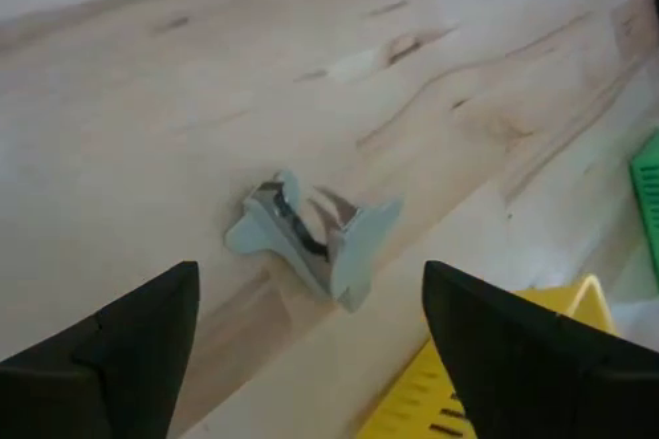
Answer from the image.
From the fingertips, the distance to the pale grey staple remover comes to 2.1 inches.
